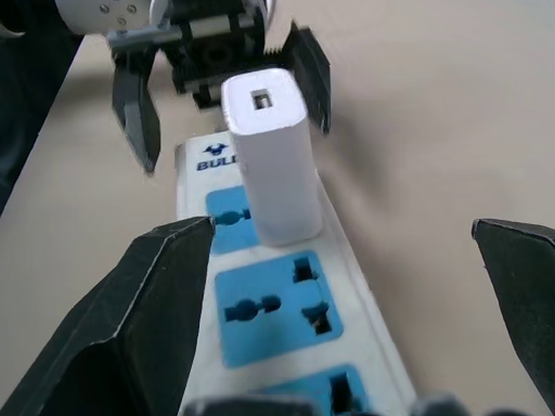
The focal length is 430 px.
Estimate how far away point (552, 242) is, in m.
0.076
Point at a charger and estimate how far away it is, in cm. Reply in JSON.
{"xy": [273, 165], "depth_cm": 13.2}
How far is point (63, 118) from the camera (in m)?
0.317
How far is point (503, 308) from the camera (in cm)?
9.1
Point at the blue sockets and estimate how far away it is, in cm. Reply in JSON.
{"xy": [275, 303], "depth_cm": 13.6}
